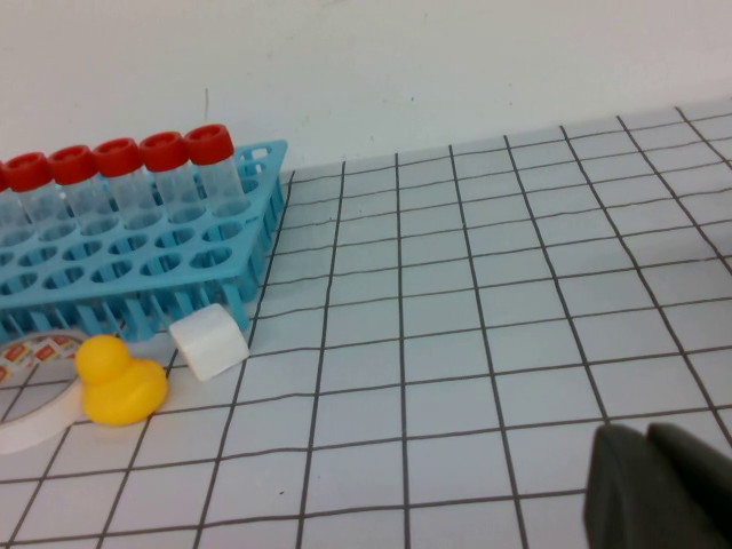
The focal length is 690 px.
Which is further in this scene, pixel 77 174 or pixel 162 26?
pixel 162 26

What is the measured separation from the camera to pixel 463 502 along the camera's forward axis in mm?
265

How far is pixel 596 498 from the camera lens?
10.9 centimetres

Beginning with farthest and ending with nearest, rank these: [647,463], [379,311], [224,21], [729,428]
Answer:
1. [224,21]
2. [379,311]
3. [729,428]
4. [647,463]

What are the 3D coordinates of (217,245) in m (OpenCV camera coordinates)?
(-0.075, -0.020, 0.373)

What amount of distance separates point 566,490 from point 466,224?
0.20 metres

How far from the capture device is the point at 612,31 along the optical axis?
0.48 metres

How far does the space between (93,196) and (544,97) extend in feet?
1.04

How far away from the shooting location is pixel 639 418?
0.28 meters

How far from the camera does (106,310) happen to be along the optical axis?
0.37 metres

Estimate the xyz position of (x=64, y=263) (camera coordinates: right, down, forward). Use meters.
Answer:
(-0.161, -0.011, 0.383)

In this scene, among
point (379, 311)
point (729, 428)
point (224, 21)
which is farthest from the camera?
point (224, 21)

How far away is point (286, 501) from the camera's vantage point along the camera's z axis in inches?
10.98

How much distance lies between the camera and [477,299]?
0.36m

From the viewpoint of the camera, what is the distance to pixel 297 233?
0.45 m

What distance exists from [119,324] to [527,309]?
0.721 ft

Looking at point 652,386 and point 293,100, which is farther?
point 293,100

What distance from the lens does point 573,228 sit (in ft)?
1.33

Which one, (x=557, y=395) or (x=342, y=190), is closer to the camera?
(x=557, y=395)

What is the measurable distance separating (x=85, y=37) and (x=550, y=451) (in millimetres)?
410

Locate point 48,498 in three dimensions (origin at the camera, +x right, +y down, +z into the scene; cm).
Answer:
(-13.3, 9.3, 30.1)

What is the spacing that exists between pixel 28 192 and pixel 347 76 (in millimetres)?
227

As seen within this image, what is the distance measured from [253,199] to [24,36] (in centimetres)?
22.0
